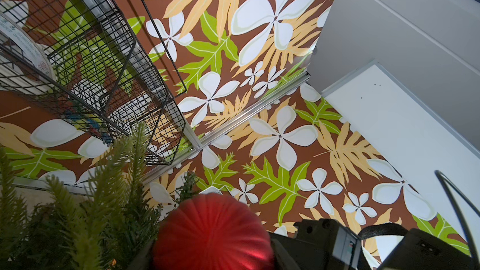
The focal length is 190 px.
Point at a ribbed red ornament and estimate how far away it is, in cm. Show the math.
Pixel: (212, 251)
Edge pixels: (152, 255), (273, 255)
Span in pixels = 273 - 152 = 121 px
Physical span ≈ 4.7 cm
Distance = focal length * physical span / span in pixels = 190 * 4.7 / 121 = 7.4 cm
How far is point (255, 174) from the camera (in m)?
0.757
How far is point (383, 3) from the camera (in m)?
1.459
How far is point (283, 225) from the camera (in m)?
0.674
